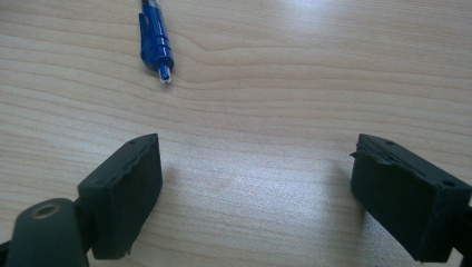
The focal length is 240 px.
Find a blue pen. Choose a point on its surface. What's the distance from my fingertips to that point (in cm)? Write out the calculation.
Where the fingertips would meet: at (254, 151), depth ≈ 11.2 cm
Blue pen: at (156, 51), depth ≈ 12.5 cm
Forward = object depth - fingertip depth = 12.5 - 11.2 = 1.3 cm
Right of the fingertips ≈ -5.0 cm
Down from the fingertips ≈ -5.1 cm
Total distance = √(forward² + right² + down²) = √(1.3² + (-5.0)² + (-5.1)²) = 7.3 cm
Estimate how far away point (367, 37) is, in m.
0.14
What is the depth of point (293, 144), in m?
0.11
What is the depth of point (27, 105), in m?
0.12
